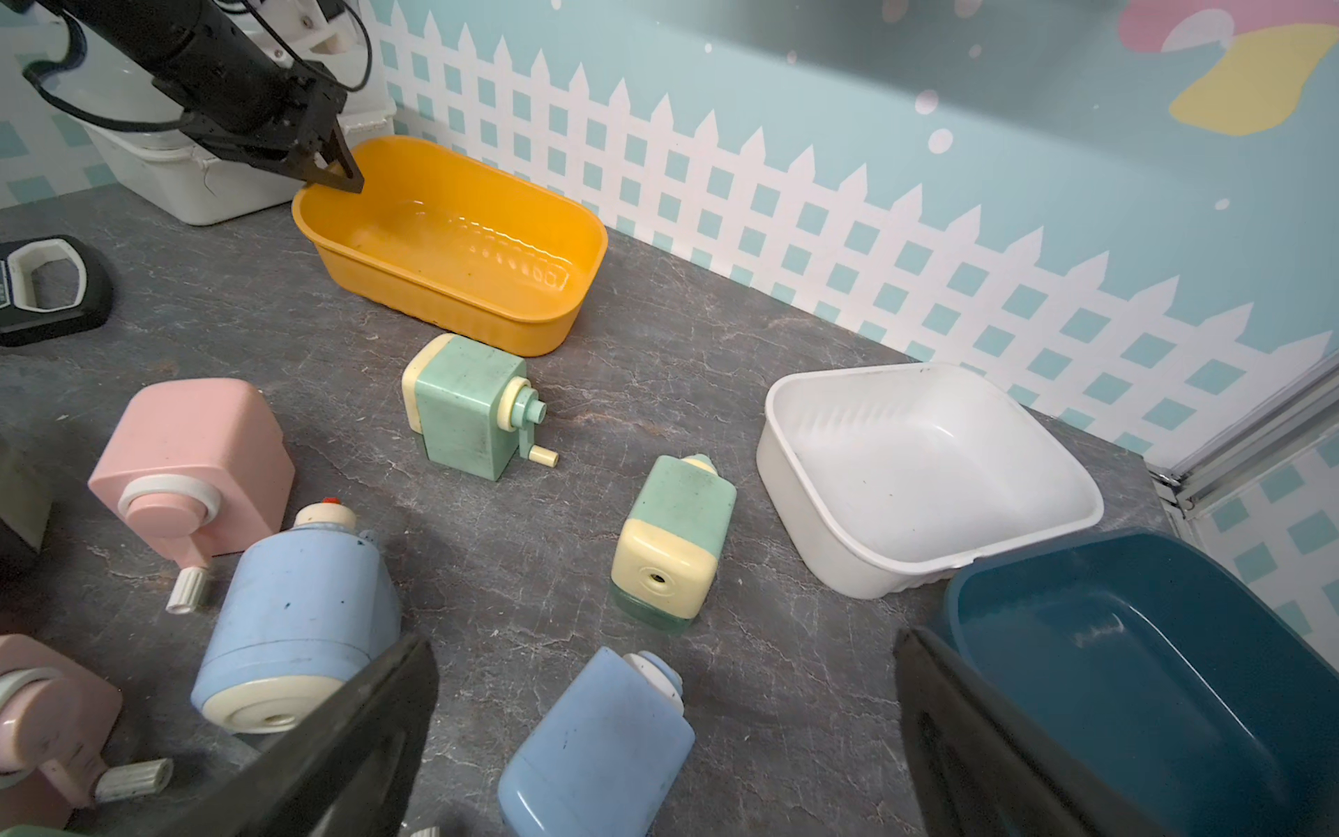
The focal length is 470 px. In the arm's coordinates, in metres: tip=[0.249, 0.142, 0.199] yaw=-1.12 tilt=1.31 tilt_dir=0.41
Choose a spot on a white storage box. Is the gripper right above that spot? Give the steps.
White storage box: pixel (918, 478)
Spot straight below the gripper: (606, 801)
Error right in the picture ≈ 0.265 m
Error up in the picture ≈ 0.240 m
Picture right, in the arm's axes = (cos(yaw), sin(yaw)) = (cos(-1.12), sin(-1.12)) = (0.436, -0.900)
Picture up, in the arm's axes = (-sin(yaw), cos(yaw)) = (0.900, 0.436)
Move = error right × picture right + error up × picture up = 0.265 × (0.436, -0.900) + 0.240 × (0.900, 0.436) = (0.332, -0.134) m
Goal = tip + move = (0.249, 0.142) + (0.332, -0.134) = (0.581, 0.008) m
Length of the move = √(0.332² + (-0.134)²) = 0.358 m
Lined up (within 0.02 m)? 0.358 ≥ 0.02, so no
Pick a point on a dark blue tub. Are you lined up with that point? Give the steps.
Dark blue tub: pixel (1113, 632)
Spot straight below the gripper: (606, 801)
Error right in the picture ≈ 0.377 m
Error up in the picture ≈ 0.123 m
Picture right, in the arm's axes = (cos(yaw), sin(yaw)) = (cos(-1.12), sin(-1.12)) = (0.436, -0.900)
Picture up, in the arm's axes = (-sin(yaw), cos(yaw)) = (0.900, 0.436)
Move = error right × picture right + error up × picture up = 0.377 × (0.436, -0.900) + 0.123 × (0.900, 0.436) = (0.275, -0.286) m
Goal = tip + move = (0.249, 0.142) + (0.275, -0.286) = (0.524, -0.144) m
Length of the move = √(0.275² + (-0.286)²) = 0.397 m
Lined up (within 0.02 m)? 0.397 ≥ 0.02, so no
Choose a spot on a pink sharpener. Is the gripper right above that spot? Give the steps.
Pink sharpener: pixel (192, 475)
Spot straight below the gripper: (606, 801)
Error right in the picture ≈ -0.216 m
Error up in the picture ≈ 0.110 m
Picture right, in the arm's axes = (cos(yaw), sin(yaw)) = (cos(-1.12), sin(-1.12)) = (0.436, -0.900)
Picture up, in the arm's axes = (-sin(yaw), cos(yaw)) = (0.900, 0.436)
Move = error right × picture right + error up × picture up = -0.216 × (0.436, -0.900) + 0.110 × (0.900, 0.436) = (0.005, 0.242) m
Goal = tip + move = (0.249, 0.142) + (0.005, 0.242) = (0.254, 0.384) m
Length of the move = √(0.005² + 0.242²) = 0.242 m
Lined up (within 0.02 m)? 0.242 ≥ 0.02, so no
